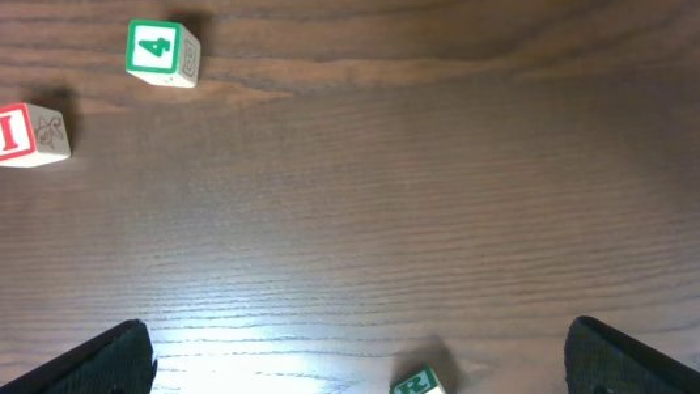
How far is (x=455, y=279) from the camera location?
0.868 feet

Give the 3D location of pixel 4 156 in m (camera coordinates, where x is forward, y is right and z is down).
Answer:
(0.236, -0.193, -0.023)

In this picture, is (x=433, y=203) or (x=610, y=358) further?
(x=433, y=203)

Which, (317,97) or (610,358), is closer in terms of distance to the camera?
(610,358)

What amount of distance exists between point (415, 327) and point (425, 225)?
6.4 cm

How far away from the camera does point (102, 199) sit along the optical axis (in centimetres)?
26.7

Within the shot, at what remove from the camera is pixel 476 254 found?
0.867ft

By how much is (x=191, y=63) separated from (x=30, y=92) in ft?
0.358

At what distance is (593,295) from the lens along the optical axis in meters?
0.263

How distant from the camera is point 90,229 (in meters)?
0.267

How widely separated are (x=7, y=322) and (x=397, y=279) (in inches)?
9.78

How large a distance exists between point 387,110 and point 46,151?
20.1cm

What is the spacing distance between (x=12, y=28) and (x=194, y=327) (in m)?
0.221

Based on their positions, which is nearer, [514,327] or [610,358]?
[610,358]

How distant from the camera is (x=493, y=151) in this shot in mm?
263

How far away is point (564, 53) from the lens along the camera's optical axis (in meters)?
0.262

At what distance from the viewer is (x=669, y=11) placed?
0.261 meters

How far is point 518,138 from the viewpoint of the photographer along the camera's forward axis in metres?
0.263

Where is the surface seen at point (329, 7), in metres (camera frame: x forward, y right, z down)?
(0.264, -0.013, -0.118)

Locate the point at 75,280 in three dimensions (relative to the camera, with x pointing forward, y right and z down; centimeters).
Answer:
(26.7, -17.4, 5.3)

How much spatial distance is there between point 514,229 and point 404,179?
0.075 m
